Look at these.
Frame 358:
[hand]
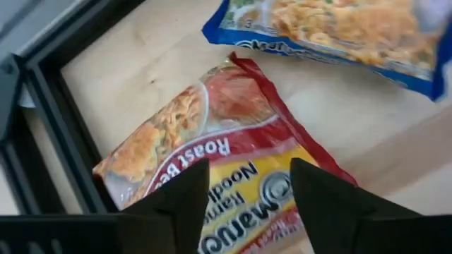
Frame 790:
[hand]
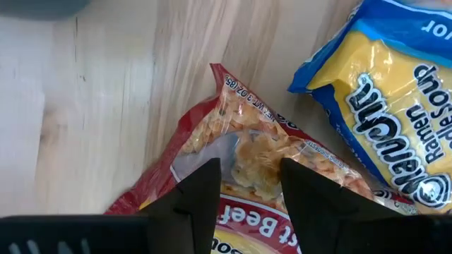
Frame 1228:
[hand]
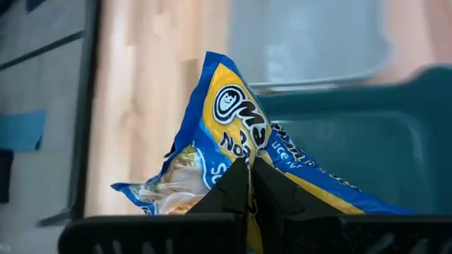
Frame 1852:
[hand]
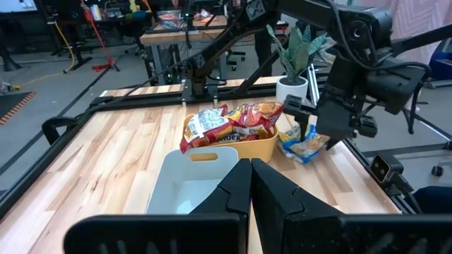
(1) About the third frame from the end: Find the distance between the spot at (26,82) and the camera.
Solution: 0.125 m
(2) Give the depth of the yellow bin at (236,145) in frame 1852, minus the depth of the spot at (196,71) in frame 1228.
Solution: 0.102 m
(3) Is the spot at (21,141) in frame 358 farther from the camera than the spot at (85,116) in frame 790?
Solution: Yes
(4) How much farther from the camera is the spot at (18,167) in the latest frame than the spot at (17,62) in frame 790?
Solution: 1.875 m
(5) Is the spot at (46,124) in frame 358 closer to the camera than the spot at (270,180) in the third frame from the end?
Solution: No
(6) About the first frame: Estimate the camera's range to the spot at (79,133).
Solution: 0.221 m
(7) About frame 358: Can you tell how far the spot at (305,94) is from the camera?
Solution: 0.181 m
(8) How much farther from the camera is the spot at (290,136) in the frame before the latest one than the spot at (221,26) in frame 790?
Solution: 0.148 m
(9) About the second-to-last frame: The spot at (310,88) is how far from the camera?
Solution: 0.285 m
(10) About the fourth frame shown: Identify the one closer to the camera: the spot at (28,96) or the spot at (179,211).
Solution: The spot at (179,211)
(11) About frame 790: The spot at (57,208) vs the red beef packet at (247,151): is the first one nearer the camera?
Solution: No
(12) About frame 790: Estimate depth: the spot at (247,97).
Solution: 0.111 m
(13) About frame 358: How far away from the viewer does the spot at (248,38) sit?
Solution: 0.167 m
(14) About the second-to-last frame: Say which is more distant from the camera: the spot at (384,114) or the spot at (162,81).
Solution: The spot at (162,81)
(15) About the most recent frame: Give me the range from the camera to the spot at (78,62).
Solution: 4.444 m
